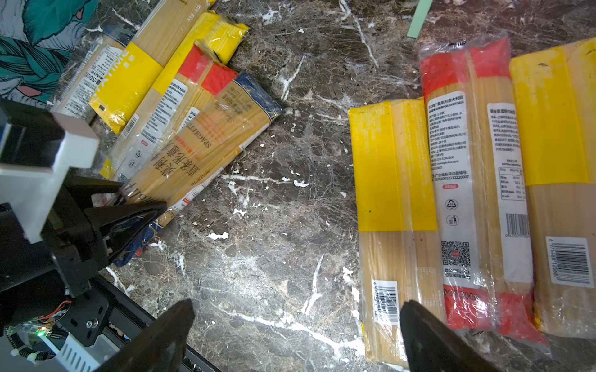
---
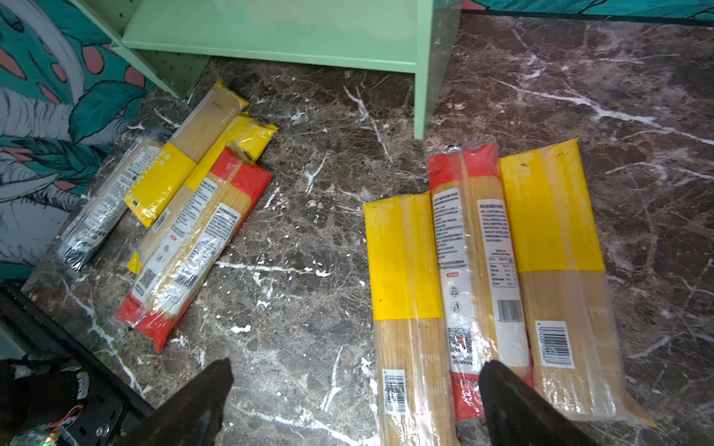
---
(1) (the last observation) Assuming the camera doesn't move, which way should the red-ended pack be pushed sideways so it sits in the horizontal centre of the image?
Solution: right
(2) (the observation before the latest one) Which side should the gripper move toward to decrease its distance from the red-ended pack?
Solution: right
